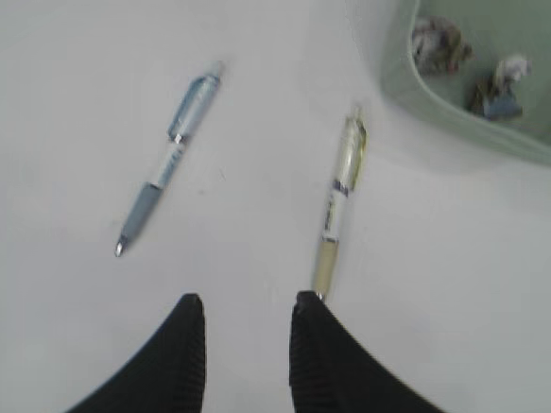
Query: With the blue-tinted pen at pixel (203, 89) as reference, answer right or left: where is the beige pen at pixel (352, 146) in the image?
Result: Right
Query: do the fingertips undershoot the beige pen at pixel (352, 146) when the gripper goes 10 centimeters forward?
Result: Yes
